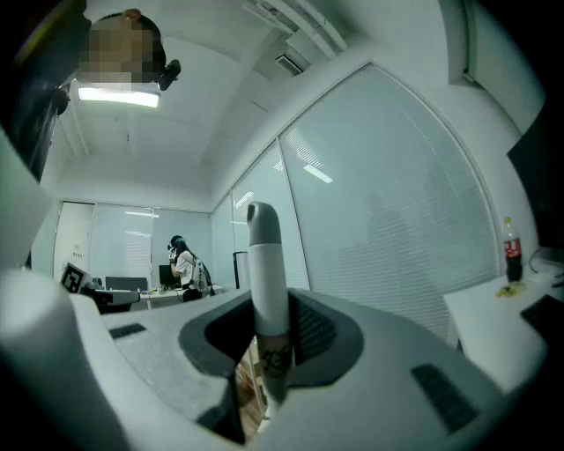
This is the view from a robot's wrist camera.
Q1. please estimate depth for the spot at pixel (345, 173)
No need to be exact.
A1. ~77 centimetres.

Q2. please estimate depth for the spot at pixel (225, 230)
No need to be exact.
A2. ~206 centimetres.

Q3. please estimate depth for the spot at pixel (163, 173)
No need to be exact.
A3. ~221 centimetres.

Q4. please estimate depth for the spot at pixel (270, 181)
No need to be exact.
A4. ~132 centimetres.

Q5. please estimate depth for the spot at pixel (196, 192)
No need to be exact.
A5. ~263 centimetres.

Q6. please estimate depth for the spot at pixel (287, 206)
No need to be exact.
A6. ~112 centimetres.

